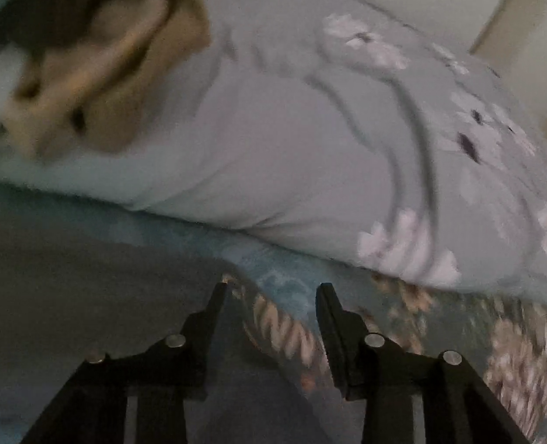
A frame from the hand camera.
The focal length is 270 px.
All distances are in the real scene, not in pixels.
Point column 431, row 128 lies at a distance from point column 330, row 225 of about 20 cm.
Along the camera's viewing axis, point column 434, row 79 is 45 cm out.
In this photo, of point column 404, row 46 and point column 330, row 225, the more distant one is point column 404, row 46.
The distance between the lens and point column 309, row 409 is 18 cm.
